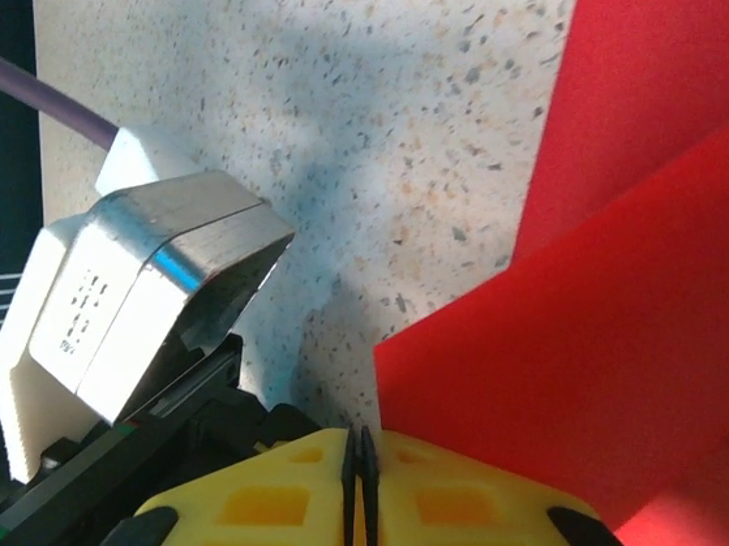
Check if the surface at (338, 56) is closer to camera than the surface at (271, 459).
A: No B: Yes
A
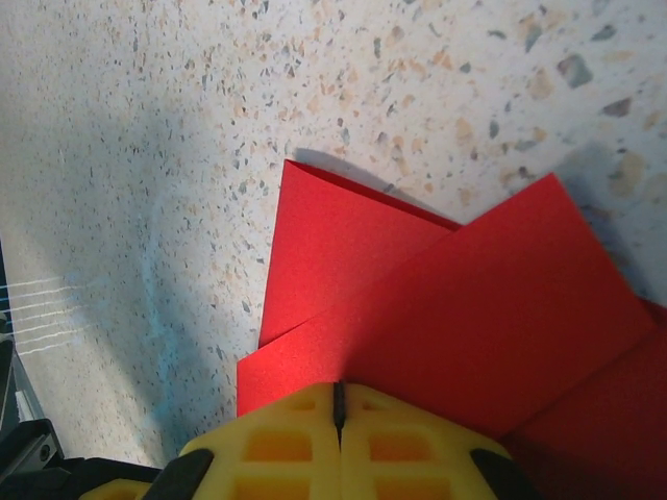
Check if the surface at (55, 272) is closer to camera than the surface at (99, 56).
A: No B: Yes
A
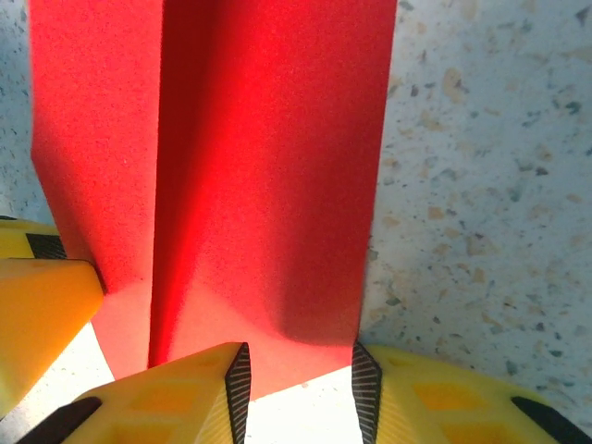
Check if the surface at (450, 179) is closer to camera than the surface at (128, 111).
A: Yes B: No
A
